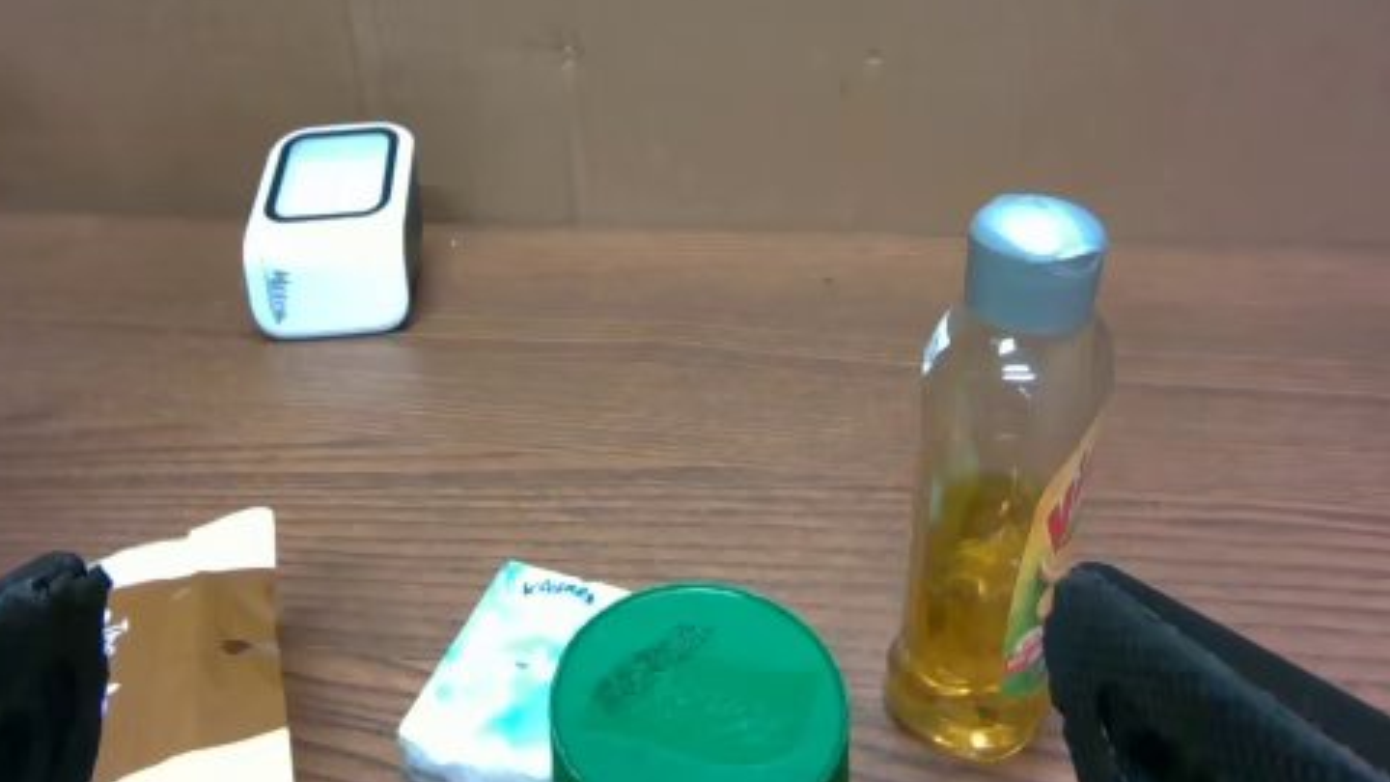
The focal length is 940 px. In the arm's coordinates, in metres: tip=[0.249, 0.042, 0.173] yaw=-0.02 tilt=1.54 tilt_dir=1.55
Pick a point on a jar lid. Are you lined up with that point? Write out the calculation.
Jar lid: at (702, 687)
Going straight down, the gripper lands: below the image
Offset right in the image: about 0.016 m
Offset up in the image: about 0.075 m
Image right, in the arm's axes = (cos(yaw), sin(yaw)) = (cos(-0.02), sin(-0.02)) = (1.000, -0.020)
Image up, in the arm's axes = (-sin(yaw), cos(yaw)) = (0.020, 1.000)
Move = offset right * image right + offset up * image up = 0.016 * (1.000, -0.020) + 0.075 * (0.020, 1.000) = (0.018, 0.075) m
Target = tip + move = (0.249, 0.042) + (0.018, 0.075) = (0.267, 0.117) m
Distance to move = sqrt(0.018^2 + 0.075^2) = 0.077 m
Lined up (within 0.02 m)? 0.077 >= 0.02, so no
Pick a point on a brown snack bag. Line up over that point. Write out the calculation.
Brown snack bag: at (192, 731)
Going straight down, the gripper lands: below the image
Offset right in the image: about -0.106 m
Offset up in the image: about 0.081 m
Image right, in the arm's axes = (cos(yaw), sin(yaw)) = (cos(-0.02), sin(-0.02)) = (1.000, -0.020)
Image up, in the arm's axes = (-sin(yaw), cos(yaw)) = (0.020, 1.000)
Move = offset right * image right + offset up * image up = -0.106 * (1.000, -0.020) + 0.081 * (0.020, 1.000) = (-0.104, 0.083) m
Target = tip + move = (0.249, 0.042) + (-0.104, 0.083) = (0.145, 0.125) m
Distance to move = sqrt((-0.104)^2 + 0.083^2) = 0.133 m
Lined up before moving (within 0.02 m)? 0.133 >= 0.02, so no
